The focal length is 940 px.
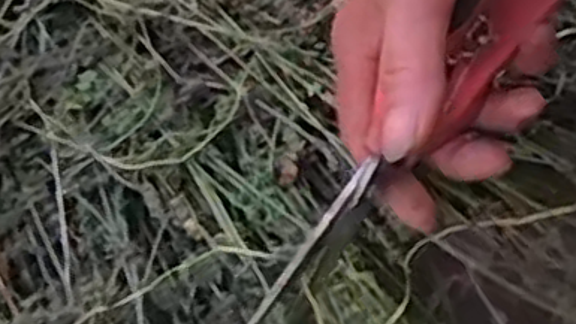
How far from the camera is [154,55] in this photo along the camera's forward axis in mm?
419

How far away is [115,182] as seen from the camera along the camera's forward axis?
15.48 inches

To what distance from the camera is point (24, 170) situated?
0.405 meters

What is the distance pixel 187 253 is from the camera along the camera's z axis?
39.0 cm

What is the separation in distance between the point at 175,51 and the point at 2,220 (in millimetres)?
103

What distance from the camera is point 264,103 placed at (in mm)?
397

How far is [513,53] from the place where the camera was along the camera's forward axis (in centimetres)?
34.4

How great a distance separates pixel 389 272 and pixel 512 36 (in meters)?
0.106

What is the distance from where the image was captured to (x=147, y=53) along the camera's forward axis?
16.61 inches

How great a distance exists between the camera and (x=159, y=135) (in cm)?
40.0

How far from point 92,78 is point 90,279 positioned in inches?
3.64

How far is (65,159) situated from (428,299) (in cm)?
16.0

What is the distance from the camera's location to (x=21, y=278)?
1.330 feet

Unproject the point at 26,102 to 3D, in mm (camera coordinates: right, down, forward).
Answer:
(-113, -26, 411)

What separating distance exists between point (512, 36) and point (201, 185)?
0.467 feet

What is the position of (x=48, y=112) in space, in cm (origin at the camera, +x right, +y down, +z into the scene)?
(-10.3, -2.2, 41.0)

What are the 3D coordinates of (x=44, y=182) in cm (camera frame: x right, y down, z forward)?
(-10.3, 0.9, 40.5)

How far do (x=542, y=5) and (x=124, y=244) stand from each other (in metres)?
0.187
